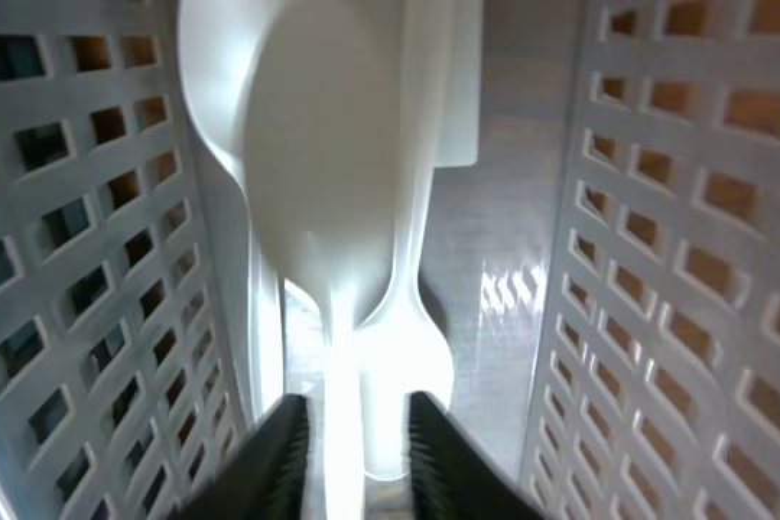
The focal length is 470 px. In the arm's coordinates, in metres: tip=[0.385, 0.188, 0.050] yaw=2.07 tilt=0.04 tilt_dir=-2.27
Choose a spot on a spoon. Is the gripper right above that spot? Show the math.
Spoon: pixel (406, 361)
Where the gripper would land: (352, 305)
Offset right in the image ≈ 0.018 m
Offset up in the image ≈ -0.022 m
Image right, in the arm's axes = (cos(yaw), sin(yaw)) = (cos(2.07), sin(2.07)) = (-0.479, 0.878)
Image up, in the arm's axes = (-sin(yaw), cos(yaw)) = (-0.878, -0.479)
Move = offset right * image right + offset up * image up = 0.018 * (-0.479, 0.878) + (-0.022) * (-0.878, -0.479) = (0.011, 0.026) m
New position = tip + move = (0.385, 0.188) + (0.011, 0.026) = (0.396, 0.214) m
Distance to move = sqrt(0.011^2 + 0.026^2) = 0.028 m
Lined up (within 0.02 m)? 0.028 >= 0.02, so no
